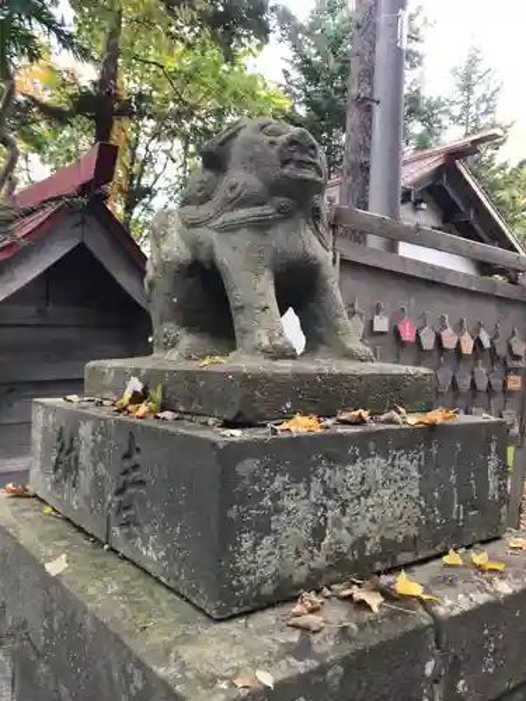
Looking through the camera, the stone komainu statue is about 234 centimetres away.
